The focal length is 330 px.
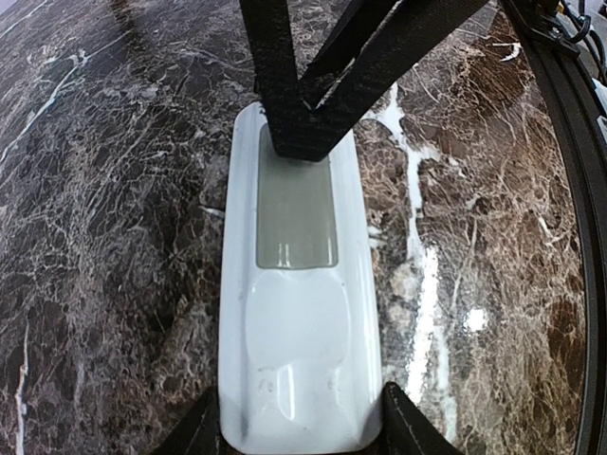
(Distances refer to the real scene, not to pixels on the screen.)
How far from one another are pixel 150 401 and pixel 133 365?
15 millimetres

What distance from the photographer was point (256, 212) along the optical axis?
10.2 cm

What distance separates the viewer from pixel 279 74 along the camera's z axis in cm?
7.3

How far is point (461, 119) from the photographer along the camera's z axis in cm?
15.3

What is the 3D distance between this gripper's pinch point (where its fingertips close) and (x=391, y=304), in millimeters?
46

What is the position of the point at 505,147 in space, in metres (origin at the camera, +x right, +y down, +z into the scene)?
(0.113, -0.044, 0.147)

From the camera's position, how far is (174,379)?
99 millimetres

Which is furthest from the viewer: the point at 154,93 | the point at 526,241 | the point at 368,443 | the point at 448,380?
the point at 154,93

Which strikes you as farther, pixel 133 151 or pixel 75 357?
pixel 133 151

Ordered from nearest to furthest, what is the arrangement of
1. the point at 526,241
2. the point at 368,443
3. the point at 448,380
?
the point at 368,443 → the point at 448,380 → the point at 526,241

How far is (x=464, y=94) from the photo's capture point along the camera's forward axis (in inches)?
6.45

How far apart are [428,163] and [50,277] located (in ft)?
0.584

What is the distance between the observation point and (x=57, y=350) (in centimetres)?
10.0

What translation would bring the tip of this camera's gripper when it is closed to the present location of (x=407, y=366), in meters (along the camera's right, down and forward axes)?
(0.036, -0.006, 0.009)

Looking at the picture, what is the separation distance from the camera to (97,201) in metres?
0.130

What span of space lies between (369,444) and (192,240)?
0.312 ft

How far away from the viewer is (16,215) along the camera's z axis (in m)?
0.127

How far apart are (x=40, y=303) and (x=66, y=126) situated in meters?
0.106

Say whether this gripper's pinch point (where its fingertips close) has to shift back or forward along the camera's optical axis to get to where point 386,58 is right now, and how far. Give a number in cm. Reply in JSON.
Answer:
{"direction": "back", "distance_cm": 2.3}

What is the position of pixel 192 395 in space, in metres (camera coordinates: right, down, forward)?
(-0.035, 0.057, 0.097)

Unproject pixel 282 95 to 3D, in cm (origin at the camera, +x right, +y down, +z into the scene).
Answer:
(-0.3, -3.4, 7.8)

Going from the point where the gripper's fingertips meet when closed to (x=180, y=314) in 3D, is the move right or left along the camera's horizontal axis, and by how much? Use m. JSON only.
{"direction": "left", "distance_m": 0.044}

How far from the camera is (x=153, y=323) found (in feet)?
0.353

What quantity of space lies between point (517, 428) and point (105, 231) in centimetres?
18.6

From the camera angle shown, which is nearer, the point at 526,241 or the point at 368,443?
the point at 368,443

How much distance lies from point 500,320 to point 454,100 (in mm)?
122

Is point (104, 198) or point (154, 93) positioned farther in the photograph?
point (154, 93)
